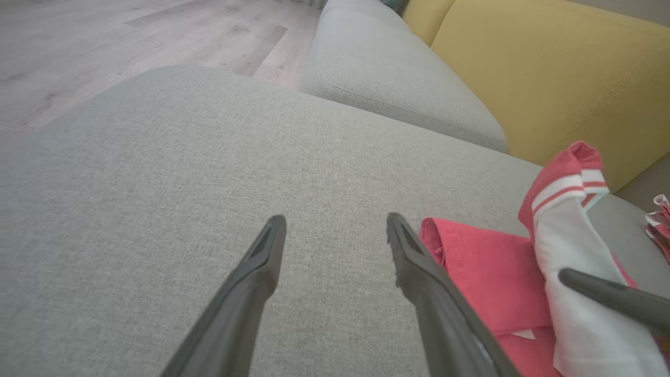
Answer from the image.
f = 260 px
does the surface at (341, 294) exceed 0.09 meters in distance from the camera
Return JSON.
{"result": true}
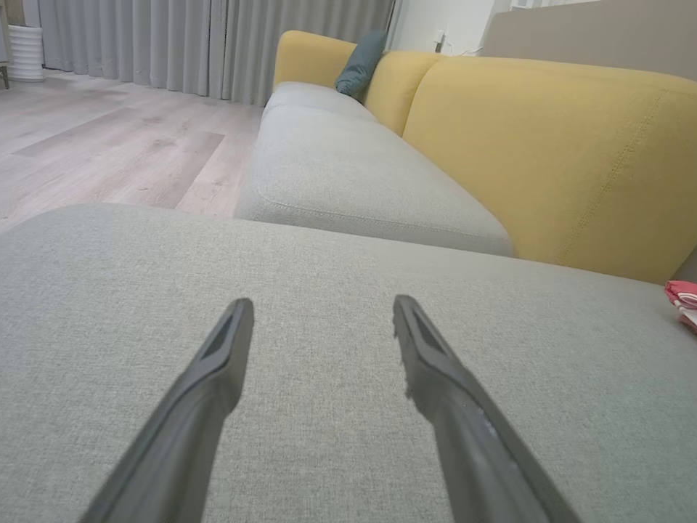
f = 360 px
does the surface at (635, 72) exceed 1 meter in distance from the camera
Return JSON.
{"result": false}
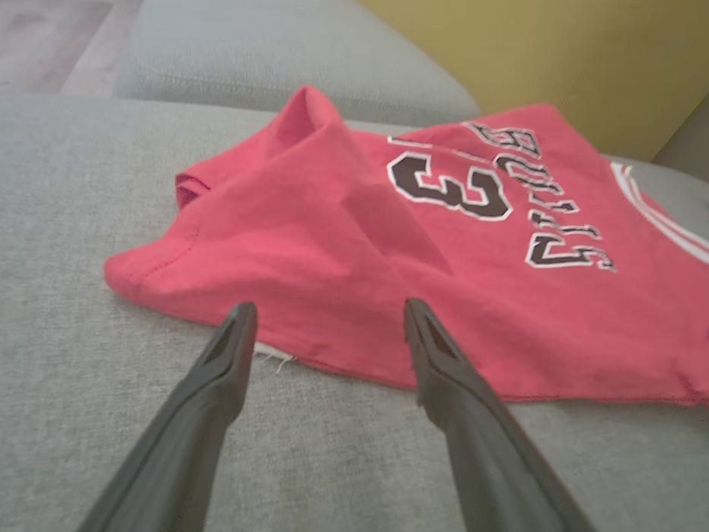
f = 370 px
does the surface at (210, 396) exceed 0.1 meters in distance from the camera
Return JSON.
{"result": false}
